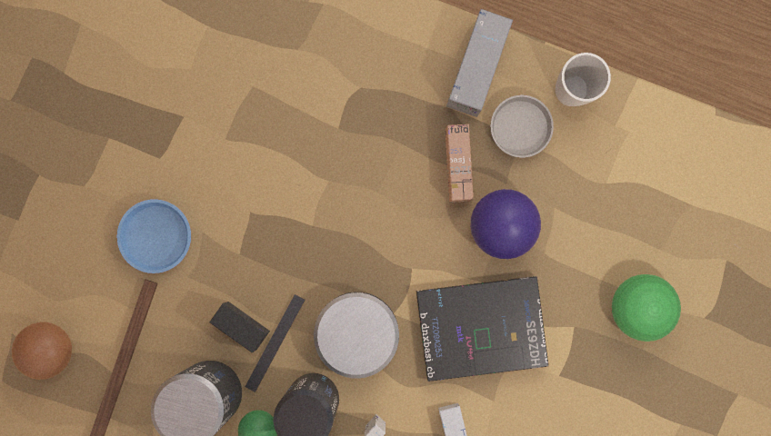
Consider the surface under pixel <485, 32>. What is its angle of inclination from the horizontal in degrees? 0
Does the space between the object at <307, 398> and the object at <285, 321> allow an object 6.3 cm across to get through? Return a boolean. false
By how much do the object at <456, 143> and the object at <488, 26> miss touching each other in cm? 1.5
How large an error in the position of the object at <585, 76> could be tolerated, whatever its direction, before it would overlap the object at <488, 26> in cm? 6.1
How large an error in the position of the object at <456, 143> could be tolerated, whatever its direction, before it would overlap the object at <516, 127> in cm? 2.4
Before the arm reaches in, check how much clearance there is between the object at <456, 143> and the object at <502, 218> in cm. 0.6
